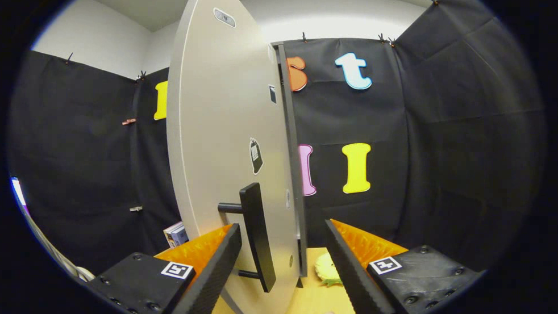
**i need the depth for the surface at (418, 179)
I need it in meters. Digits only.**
0.730

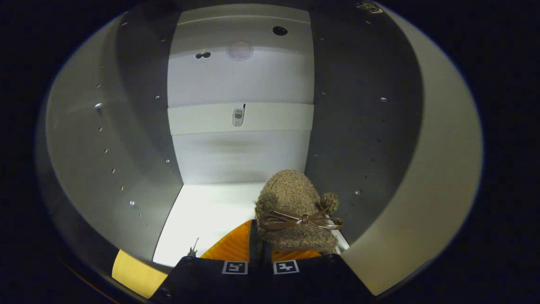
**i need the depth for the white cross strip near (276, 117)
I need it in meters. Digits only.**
0.339

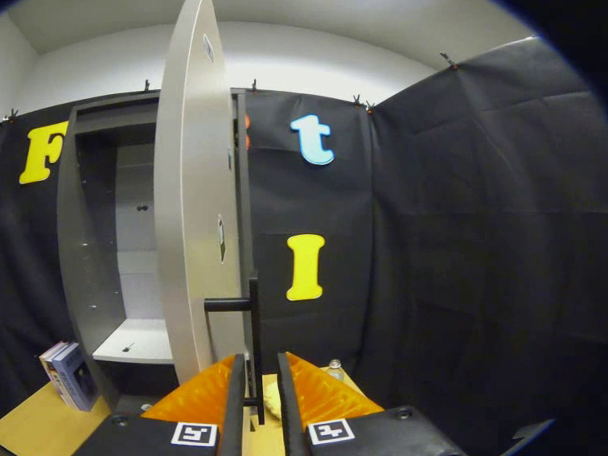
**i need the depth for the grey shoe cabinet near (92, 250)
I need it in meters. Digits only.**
0.454

